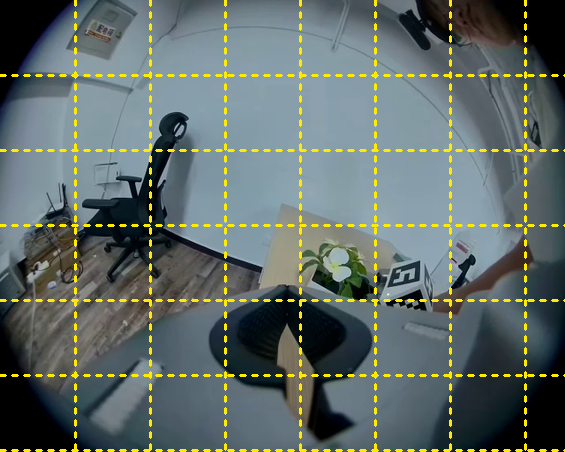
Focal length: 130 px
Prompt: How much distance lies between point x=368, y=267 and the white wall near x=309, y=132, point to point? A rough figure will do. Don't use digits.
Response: thirty-three inches

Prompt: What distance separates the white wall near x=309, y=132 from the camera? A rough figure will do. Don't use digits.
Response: thirty inches

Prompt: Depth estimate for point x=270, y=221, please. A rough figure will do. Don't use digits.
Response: forty inches

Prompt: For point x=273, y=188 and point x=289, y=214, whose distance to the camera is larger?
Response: point x=273, y=188

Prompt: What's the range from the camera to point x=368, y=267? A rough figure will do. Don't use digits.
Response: eighteen inches

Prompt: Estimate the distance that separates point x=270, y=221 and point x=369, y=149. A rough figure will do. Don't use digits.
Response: thirty-five inches

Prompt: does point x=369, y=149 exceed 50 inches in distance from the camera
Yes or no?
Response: no

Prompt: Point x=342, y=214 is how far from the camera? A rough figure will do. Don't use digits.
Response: thirty-seven inches

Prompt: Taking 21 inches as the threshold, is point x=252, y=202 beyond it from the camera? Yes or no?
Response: yes

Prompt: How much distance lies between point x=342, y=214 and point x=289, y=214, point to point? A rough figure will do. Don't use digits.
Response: nineteen inches

